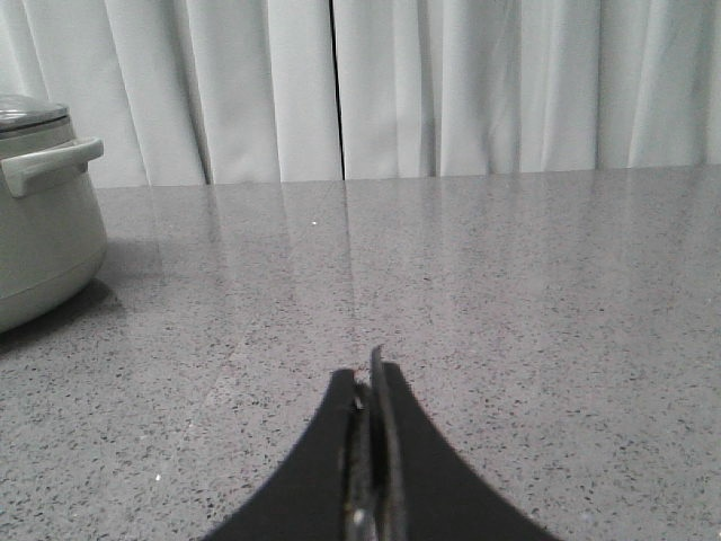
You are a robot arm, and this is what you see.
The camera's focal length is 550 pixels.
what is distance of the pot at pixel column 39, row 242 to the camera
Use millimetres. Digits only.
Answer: 375
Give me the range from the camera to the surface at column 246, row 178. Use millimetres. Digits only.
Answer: 794
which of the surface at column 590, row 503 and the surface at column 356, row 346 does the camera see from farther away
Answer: surface at column 356, row 346
